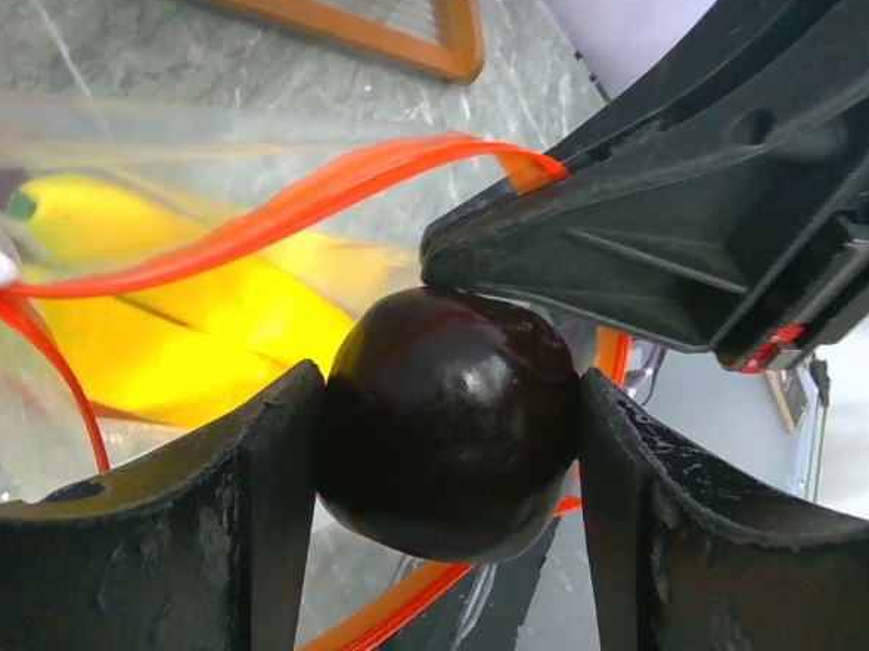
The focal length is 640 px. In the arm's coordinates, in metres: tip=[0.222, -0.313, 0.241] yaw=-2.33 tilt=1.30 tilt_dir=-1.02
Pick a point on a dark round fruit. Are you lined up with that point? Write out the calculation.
Dark round fruit: at (449, 406)
Going straight down, the gripper lands at: (454, 375)
Offset right in the picture ≈ -0.015 m
Offset up in the picture ≈ -0.010 m
Picture right, in the arm's axes = (cos(yaw), sin(yaw)) = (cos(-2.33), sin(-2.33)) = (-0.688, -0.725)
Picture up, in the arm's axes = (-sin(yaw), cos(yaw)) = (0.725, -0.688)
Move = offset right × picture right + offset up × picture up = -0.015 × (-0.688, -0.725) + (-0.010) × (0.725, -0.688) = (0.003, 0.018) m
Goal = tip + move = (0.222, -0.313) + (0.003, 0.018) = (0.225, -0.295) m
Distance to move = √(0.003² + 0.018²) = 0.018 m
Lined up (within 0.02 m)? 0.018 < 0.02, so yes
